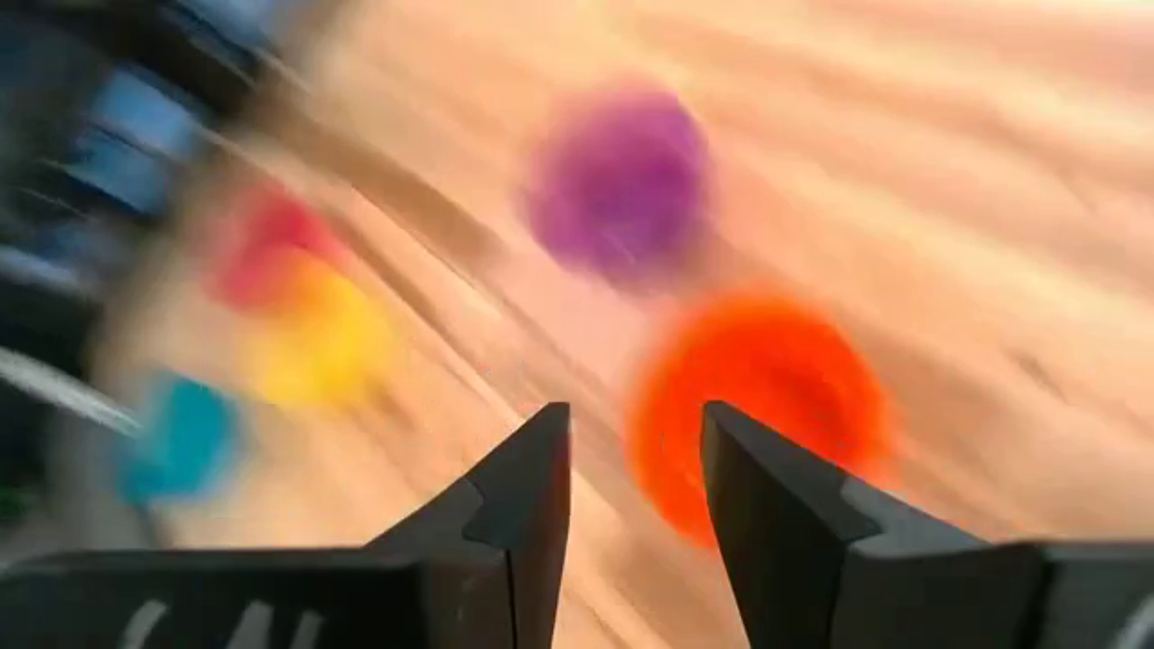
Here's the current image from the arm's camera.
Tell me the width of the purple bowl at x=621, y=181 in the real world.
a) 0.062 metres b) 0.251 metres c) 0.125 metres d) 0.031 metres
c)
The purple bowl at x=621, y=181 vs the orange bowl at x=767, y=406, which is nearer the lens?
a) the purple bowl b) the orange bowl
b)
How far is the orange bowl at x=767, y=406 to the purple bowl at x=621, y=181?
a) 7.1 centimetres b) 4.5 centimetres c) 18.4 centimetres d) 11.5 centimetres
c)
